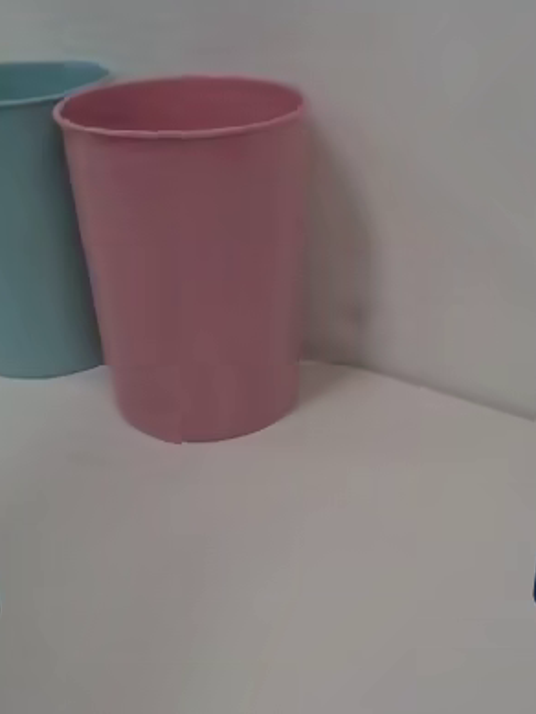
Distance of the surface at x=390, y=329 from the lens in mm? Just the number. Answer: 574
Distance of the surface at x=195, y=485 from the lens in mm? Just the number. Answer: 481
Distance of the surface at x=289, y=78 from the lens in mm? Just the number. Answer: 519
Distance of the surface at x=535, y=208 from the lens in mm? Just the number. Answer: 472
Distance of the surface at x=272, y=228 from the lens in mm? Just the number. Answer: 461
Distance of the surface at x=480, y=463 from the lens in mm? Just the number. Answer: 497
Where along the depth axis is the surface at x=127, y=281, counting from the camera in mm? Just the number. Answer: 463
